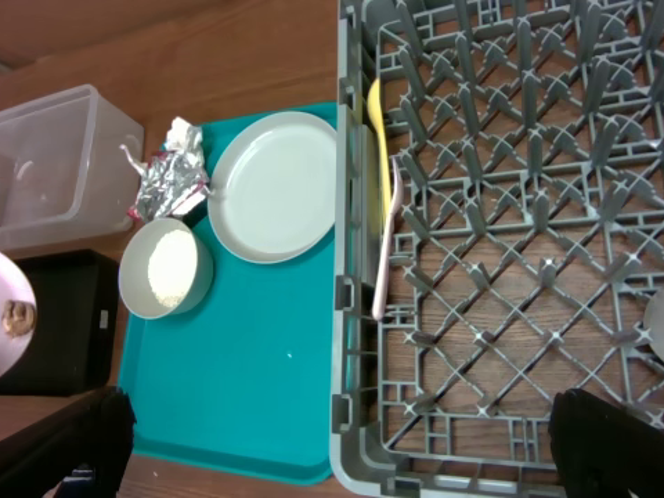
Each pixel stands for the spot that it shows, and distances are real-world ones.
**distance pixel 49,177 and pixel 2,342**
Roughly 322 mm.

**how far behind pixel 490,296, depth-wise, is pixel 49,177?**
Roughly 320 mm.

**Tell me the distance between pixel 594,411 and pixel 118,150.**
Roughly 644 mm.

